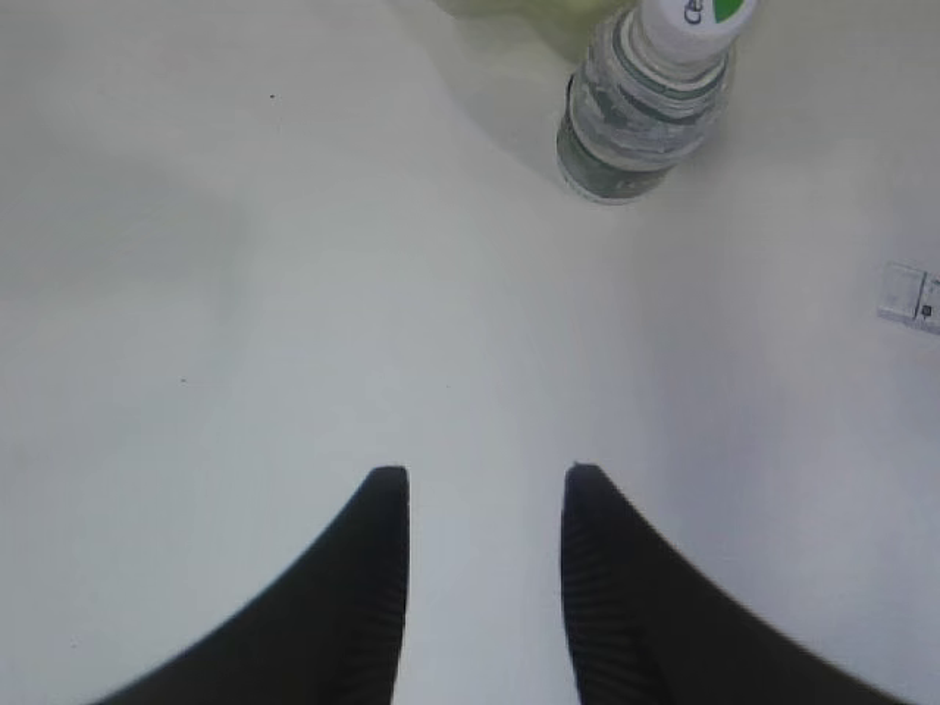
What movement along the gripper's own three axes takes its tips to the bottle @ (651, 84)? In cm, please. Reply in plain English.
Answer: Should be 5.8 centimeters right, 6.5 centimeters up and 16.4 centimeters forward.
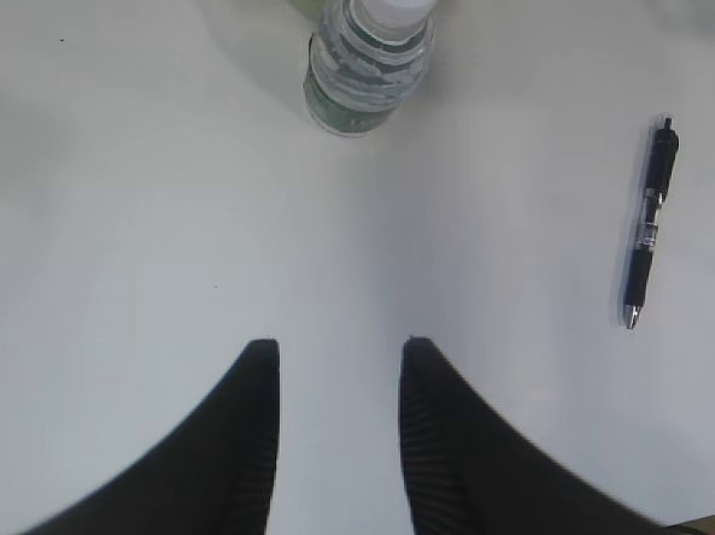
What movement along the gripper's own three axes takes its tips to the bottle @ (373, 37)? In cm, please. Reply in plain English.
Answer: Should be 1.5 centimeters right, 6.0 centimeters up and 16.7 centimeters forward.
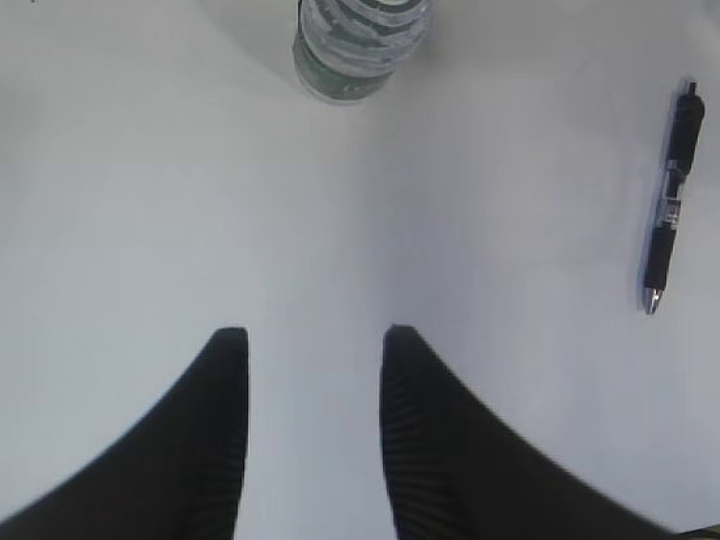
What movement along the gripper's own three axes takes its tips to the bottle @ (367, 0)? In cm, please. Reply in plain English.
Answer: Should be 2.2 centimeters right, 6.0 centimeters up and 16.9 centimeters forward.
